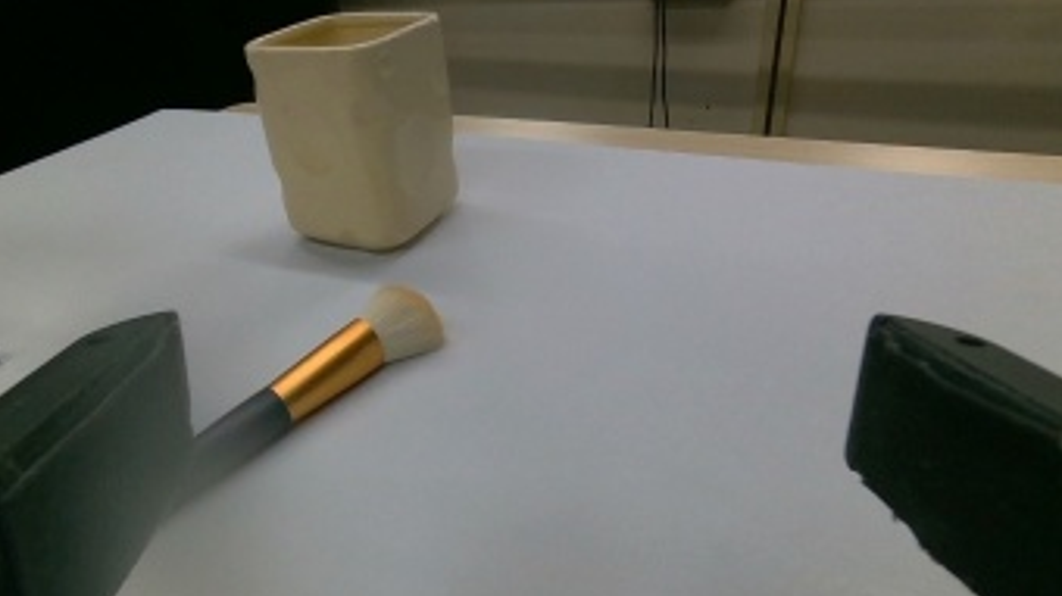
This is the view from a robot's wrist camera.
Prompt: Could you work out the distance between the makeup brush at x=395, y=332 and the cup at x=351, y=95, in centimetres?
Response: approximately 11.6 cm

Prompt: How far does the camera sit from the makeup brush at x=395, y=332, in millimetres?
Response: approximately 274 mm

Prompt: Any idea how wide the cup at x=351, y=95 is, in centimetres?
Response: approximately 9.7 cm

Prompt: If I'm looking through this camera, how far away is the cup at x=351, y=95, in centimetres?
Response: approximately 31.2 cm

